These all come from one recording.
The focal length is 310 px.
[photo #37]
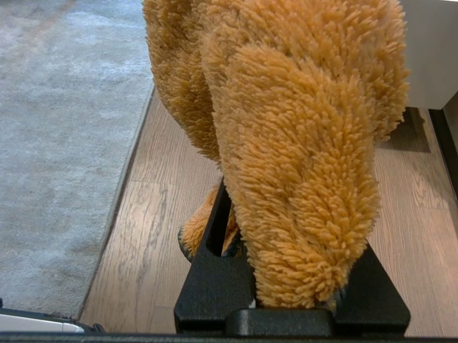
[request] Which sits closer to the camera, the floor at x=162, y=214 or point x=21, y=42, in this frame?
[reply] floor at x=162, y=214
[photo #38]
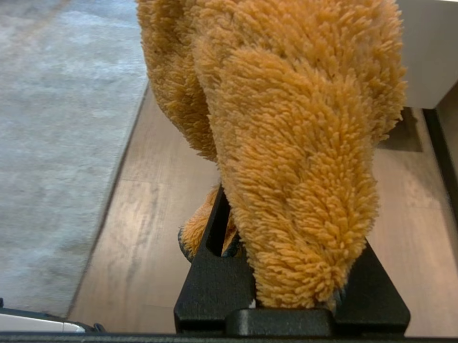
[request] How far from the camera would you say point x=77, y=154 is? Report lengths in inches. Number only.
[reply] 33.4
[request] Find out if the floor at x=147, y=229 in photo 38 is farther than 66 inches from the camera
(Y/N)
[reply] N
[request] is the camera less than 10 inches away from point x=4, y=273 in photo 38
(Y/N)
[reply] N
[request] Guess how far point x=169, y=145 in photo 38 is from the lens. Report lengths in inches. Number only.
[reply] 34.6
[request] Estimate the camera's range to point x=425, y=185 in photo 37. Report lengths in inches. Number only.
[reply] 32.6
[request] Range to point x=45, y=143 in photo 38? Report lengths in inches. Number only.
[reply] 34.1
